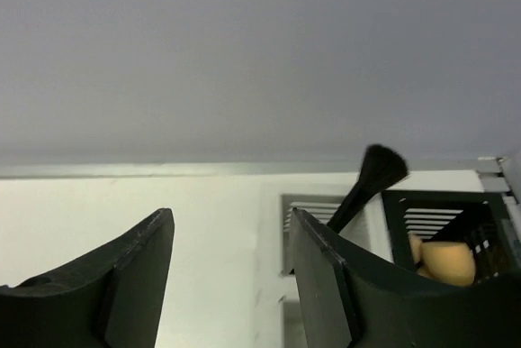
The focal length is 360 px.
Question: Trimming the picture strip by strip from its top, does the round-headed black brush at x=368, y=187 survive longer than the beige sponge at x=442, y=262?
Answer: no

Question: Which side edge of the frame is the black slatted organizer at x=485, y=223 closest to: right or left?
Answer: right

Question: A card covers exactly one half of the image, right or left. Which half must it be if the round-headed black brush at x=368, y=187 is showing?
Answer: left

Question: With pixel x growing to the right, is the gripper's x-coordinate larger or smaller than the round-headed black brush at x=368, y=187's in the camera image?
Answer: smaller

